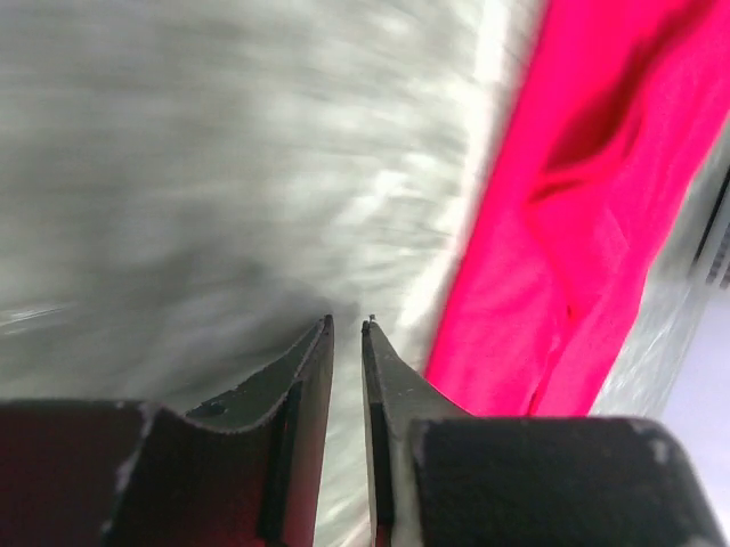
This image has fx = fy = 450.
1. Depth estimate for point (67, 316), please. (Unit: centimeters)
10.0 centimeters.
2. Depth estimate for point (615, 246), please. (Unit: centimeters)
25.2 centimeters.
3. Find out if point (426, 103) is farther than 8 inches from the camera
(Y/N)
N.
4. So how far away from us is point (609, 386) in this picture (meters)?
0.419 meters.
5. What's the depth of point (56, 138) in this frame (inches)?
3.5 inches.
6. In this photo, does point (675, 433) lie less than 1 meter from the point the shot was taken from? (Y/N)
Y.
